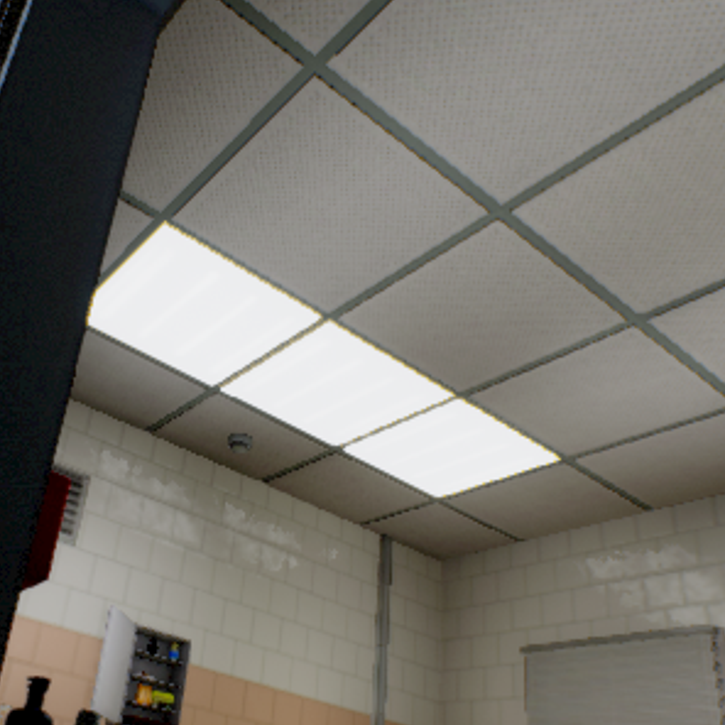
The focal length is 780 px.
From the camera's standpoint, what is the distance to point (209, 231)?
11.7 feet

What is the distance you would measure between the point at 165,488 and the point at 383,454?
147 cm

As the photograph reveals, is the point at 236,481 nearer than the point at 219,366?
No

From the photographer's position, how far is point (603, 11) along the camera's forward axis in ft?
9.13

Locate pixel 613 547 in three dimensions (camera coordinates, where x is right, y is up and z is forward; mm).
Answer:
(1708, -1333, 5848)

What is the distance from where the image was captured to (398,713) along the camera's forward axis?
5.82m

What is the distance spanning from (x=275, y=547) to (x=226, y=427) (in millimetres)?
1098

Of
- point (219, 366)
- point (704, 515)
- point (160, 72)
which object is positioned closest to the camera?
point (160, 72)

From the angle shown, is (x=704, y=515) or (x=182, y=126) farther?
(x=704, y=515)

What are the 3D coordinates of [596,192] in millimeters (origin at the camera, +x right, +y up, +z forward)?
(851, 622, 3389)

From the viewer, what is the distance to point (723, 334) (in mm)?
4116

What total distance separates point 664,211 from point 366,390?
1765 mm

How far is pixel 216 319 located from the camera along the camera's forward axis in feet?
13.4

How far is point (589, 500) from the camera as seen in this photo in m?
5.68

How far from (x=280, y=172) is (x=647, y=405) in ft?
8.21

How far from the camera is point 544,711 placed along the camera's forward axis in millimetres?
5489

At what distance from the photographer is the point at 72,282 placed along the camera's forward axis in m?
1.03

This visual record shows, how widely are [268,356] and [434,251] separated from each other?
1.17m

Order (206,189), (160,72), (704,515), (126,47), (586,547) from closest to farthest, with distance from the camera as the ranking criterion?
(126,47) → (160,72) → (206,189) → (704,515) → (586,547)

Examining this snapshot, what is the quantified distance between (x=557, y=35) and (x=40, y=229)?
88.2 inches

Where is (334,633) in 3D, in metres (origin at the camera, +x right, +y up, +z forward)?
(-0.21, -2.01, 5.67)

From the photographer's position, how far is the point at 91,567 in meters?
4.46
